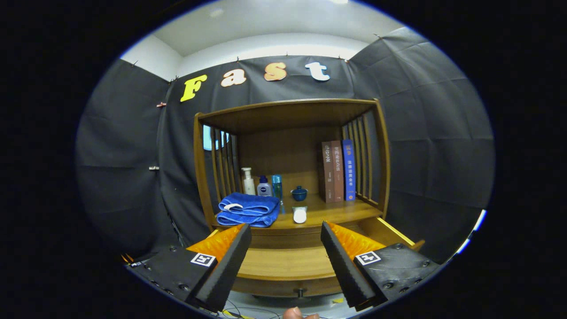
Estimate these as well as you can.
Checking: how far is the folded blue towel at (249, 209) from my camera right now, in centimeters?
Approximately 40.5 cm.

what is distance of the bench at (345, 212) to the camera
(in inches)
Roughly 16.7 in.

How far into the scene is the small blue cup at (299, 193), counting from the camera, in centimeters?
Roughly 58.5 cm from the viewpoint.

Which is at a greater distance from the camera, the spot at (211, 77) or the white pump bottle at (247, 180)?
The spot at (211, 77) is more distant.

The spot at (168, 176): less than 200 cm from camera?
yes

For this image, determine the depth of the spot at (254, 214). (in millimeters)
Close to 380 mm.

